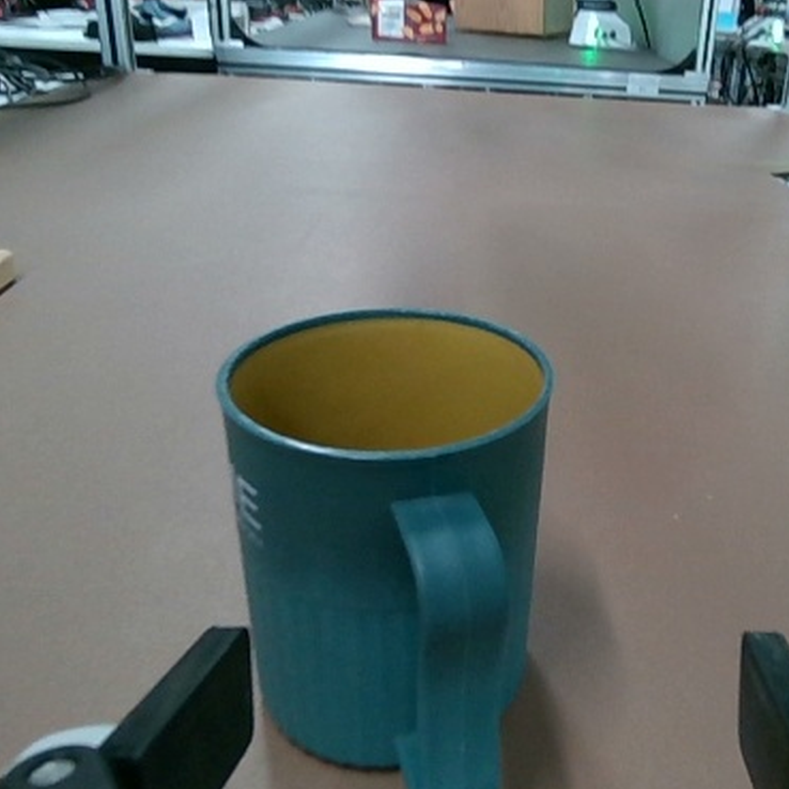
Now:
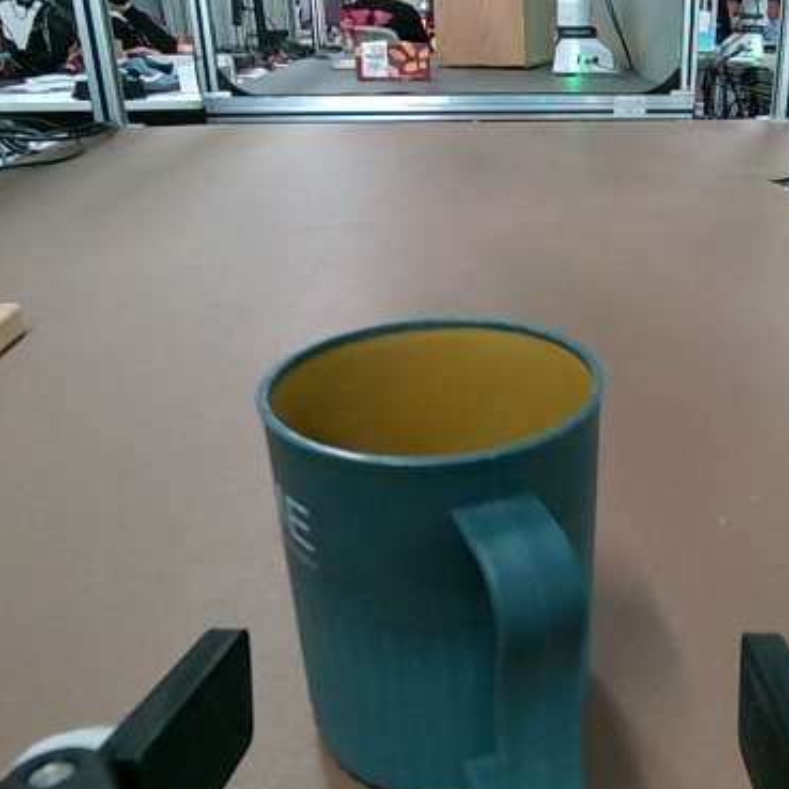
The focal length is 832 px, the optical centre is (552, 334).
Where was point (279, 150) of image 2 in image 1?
[285, 107]
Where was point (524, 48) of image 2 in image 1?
[543, 17]
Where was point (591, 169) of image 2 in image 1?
[594, 149]
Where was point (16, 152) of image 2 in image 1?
[21, 91]
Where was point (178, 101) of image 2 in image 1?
[189, 48]
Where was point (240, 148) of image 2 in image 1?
[247, 102]
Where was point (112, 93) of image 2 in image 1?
[121, 36]
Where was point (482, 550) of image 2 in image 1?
[414, 544]
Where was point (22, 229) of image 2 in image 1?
[21, 173]
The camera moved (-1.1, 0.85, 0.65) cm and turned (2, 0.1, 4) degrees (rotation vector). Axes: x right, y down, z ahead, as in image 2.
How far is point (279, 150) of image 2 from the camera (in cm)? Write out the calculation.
Match in image 1: (285, 107)
Lens distortion: small
Corrected for the turn = (285, 107) rotated by (-2, -0.1, -4) degrees = (272, 157)
Shift in x = 272 − 279 = -7 px, too small to triangulate
Estimated depth ≈ 114.8 cm
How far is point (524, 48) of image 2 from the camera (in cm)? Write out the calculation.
Match in image 1: (543, 17)
Lens distortion: small
Corrected for the turn = (543, 17) rotated by (-2, -0.1, -4) degrees = (521, 51)
Shift in x = 521 − 524 = -3 px, too small to triangulate
Estimated depth ≈ 279.8 cm
